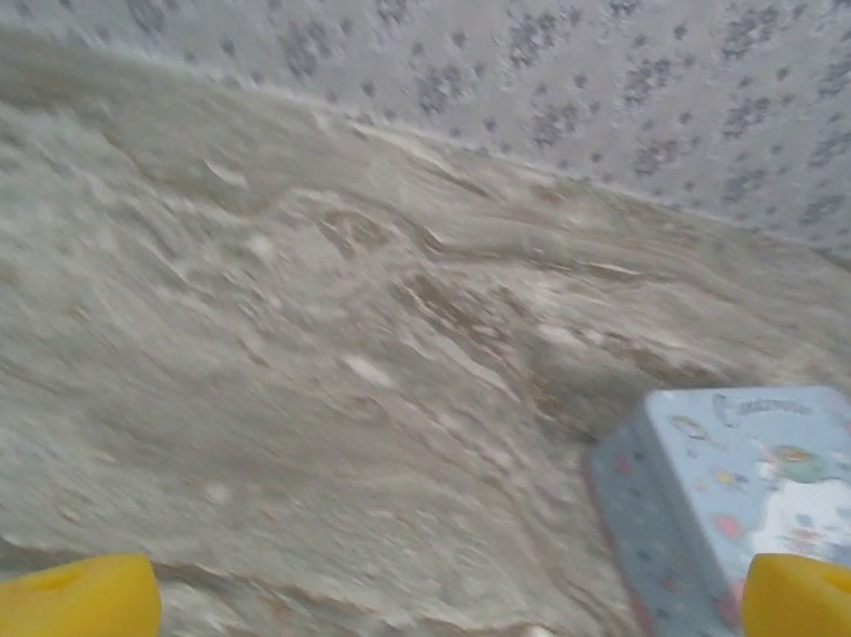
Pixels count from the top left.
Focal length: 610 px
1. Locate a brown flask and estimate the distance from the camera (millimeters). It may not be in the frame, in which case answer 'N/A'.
N/A
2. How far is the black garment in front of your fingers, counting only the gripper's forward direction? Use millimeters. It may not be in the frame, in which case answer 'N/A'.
N/A
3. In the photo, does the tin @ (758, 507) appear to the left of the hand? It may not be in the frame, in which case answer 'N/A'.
No
